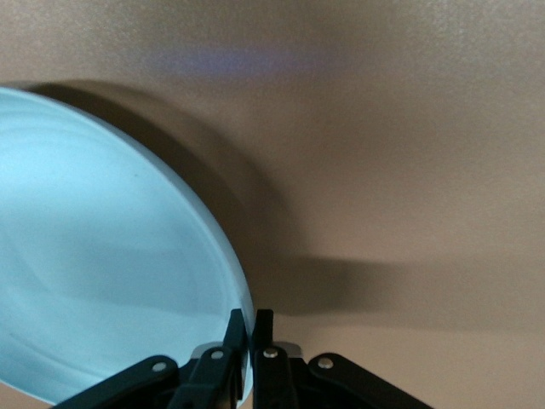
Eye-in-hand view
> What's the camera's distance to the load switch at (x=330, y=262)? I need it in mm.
Can't see any load switch.
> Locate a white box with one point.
Not in view.
> Say the depth of point (x=38, y=181). I need it in mm.
About 144 millimeters.
